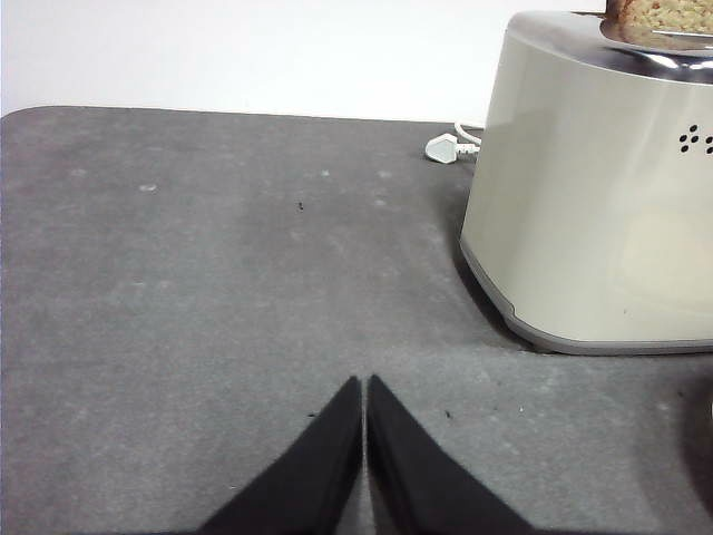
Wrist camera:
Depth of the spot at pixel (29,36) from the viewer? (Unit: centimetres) 61.0 centimetres
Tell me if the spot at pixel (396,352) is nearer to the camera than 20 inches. yes
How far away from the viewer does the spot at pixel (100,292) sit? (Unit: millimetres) 345 millimetres
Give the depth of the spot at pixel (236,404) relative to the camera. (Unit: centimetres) 27.4 centimetres
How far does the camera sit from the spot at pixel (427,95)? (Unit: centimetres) 72.7 centimetres
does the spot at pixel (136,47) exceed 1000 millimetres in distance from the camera no
